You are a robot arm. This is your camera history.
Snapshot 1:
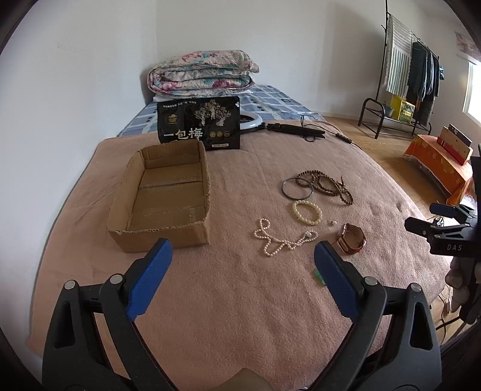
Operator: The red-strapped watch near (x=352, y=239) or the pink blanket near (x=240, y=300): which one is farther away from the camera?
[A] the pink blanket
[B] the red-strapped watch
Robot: B
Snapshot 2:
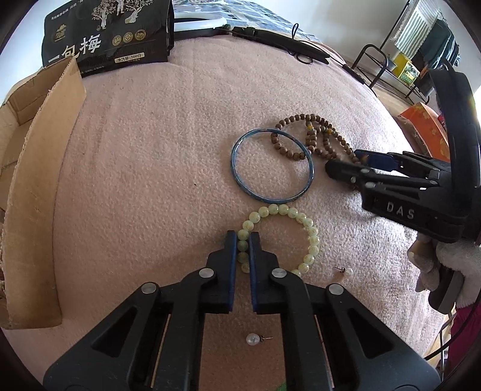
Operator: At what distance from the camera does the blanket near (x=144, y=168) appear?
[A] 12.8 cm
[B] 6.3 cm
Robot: A
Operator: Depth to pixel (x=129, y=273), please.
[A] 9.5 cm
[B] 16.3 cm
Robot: A
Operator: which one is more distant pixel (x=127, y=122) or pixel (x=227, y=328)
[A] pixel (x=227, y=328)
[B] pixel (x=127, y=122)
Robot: B
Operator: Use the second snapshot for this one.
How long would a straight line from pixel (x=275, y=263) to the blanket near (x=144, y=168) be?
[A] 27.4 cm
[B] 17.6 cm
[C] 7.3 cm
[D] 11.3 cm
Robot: D
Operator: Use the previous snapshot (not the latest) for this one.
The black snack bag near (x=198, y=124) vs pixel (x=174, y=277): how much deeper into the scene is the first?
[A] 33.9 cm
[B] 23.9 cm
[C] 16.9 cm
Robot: B
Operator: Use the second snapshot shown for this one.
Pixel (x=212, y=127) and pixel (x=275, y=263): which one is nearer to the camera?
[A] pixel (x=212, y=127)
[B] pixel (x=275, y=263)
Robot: B
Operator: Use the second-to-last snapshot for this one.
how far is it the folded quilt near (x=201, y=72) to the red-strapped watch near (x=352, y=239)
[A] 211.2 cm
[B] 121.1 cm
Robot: B
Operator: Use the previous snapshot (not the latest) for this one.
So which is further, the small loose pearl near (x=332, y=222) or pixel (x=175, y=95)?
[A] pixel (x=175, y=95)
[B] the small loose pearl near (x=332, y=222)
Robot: A
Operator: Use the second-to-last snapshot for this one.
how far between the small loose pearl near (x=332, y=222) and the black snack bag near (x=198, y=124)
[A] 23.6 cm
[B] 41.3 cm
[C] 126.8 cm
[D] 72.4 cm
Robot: B
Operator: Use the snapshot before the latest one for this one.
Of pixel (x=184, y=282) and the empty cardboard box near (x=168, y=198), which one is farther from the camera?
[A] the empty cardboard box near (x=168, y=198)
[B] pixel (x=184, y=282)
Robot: A
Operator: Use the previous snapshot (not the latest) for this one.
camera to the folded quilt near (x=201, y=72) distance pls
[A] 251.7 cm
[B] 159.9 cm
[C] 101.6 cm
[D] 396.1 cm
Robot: C
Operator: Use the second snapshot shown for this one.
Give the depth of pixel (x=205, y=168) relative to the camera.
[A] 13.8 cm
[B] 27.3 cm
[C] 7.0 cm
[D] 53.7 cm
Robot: A
